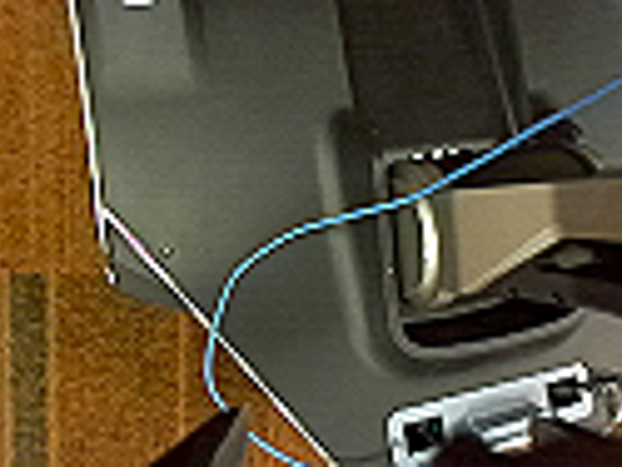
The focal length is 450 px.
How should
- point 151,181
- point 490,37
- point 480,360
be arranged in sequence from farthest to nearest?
point 490,37, point 480,360, point 151,181

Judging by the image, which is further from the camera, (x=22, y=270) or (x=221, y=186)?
(x=22, y=270)

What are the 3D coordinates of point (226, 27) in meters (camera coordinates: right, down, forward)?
(-0.073, -0.178, 0.390)

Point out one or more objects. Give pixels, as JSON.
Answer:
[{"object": "thin blue cable", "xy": [306, 231]}]

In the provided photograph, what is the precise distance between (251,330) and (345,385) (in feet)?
0.310

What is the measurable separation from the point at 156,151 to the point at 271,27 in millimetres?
149

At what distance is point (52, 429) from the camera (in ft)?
2.111

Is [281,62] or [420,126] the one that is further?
[420,126]

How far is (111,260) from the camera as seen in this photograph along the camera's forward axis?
0.366m

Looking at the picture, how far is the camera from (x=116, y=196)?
1.194 ft

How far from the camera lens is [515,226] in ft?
0.871

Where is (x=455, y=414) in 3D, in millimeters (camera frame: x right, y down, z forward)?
(131, 165, 409)

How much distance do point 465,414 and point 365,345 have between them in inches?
4.70

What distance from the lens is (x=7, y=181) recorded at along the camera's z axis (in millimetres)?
606

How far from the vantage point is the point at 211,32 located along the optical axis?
387 mm

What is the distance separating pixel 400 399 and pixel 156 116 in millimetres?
320

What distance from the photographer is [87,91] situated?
36.2 centimetres

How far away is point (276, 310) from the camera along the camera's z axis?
14.79 inches
